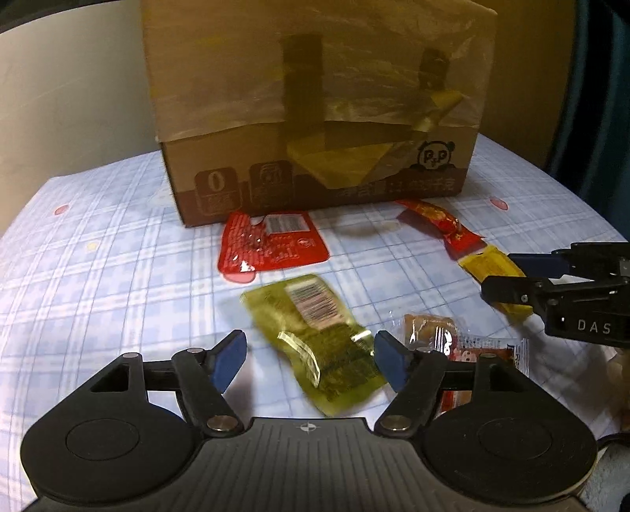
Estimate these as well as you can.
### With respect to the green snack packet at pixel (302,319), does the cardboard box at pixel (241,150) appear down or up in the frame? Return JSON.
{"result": "up"}

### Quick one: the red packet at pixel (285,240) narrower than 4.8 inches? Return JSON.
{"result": true}

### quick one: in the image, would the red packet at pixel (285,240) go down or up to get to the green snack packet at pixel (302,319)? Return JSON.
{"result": "down"}

